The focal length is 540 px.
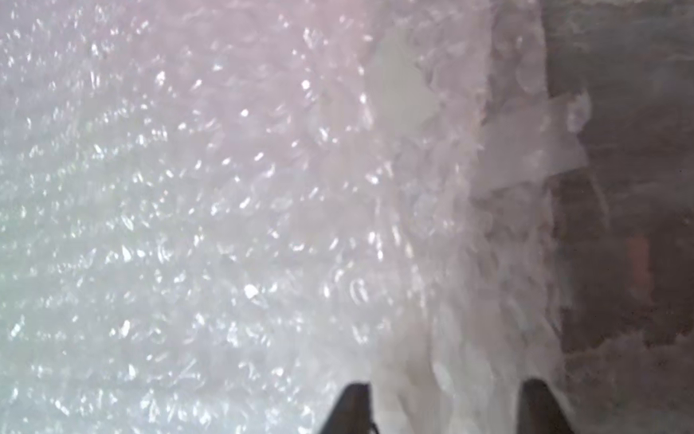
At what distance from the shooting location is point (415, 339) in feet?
0.43

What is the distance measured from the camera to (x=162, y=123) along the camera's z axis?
15.6cm

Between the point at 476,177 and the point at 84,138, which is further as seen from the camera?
the point at 84,138

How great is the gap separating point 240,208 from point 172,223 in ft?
0.08

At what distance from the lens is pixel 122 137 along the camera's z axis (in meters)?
0.17

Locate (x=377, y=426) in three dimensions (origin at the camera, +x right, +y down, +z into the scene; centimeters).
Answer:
(0.9, 4.5, 13.8)

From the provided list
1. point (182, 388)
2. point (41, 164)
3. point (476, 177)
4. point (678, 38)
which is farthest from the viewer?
point (41, 164)

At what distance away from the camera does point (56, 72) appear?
0.19 metres

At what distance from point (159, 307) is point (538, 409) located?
0.345 feet

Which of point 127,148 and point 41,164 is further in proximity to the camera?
point 41,164

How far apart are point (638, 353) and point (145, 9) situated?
15.7 centimetres

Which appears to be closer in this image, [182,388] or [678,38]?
[678,38]

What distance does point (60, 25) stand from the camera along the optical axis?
190mm

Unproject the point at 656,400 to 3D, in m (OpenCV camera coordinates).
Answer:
(0.065, 0.036, 0.110)

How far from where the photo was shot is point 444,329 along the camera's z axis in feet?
0.42

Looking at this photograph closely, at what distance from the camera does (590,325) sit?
0.382 feet

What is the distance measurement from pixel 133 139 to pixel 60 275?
0.05 m

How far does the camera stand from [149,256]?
6.30 inches

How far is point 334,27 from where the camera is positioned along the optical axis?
129 mm

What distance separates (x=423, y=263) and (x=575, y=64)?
56mm

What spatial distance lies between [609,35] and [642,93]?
1.4 centimetres

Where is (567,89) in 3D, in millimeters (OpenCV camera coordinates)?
(50, -27, 113)

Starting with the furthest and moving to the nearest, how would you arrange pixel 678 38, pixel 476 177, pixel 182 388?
pixel 182 388, pixel 476 177, pixel 678 38
